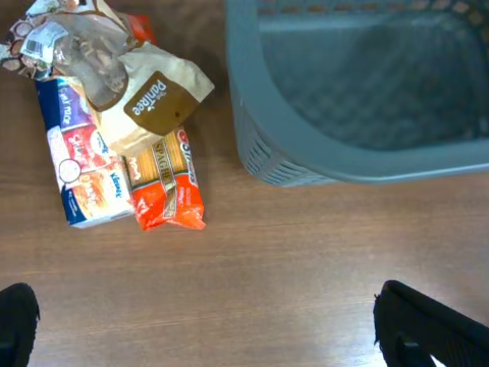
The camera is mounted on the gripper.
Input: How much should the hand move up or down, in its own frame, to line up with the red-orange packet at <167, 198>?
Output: Down by 11cm.
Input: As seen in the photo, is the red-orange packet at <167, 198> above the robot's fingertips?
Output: Yes.
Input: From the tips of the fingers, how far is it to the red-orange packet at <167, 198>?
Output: 29cm.
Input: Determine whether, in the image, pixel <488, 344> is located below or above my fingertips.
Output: Below.
